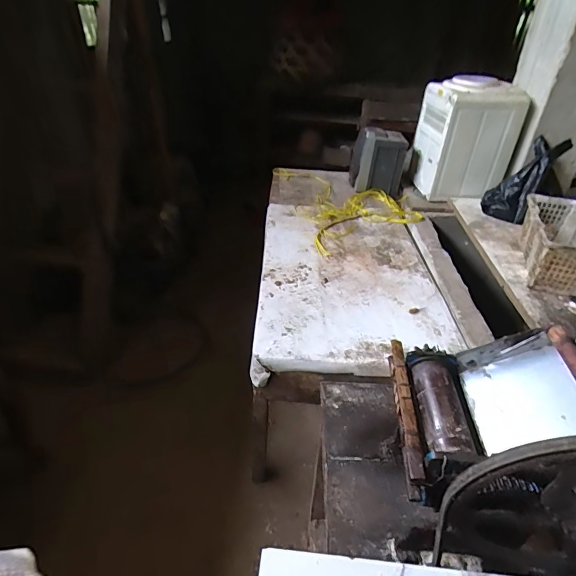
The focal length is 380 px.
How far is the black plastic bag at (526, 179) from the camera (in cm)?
142.5
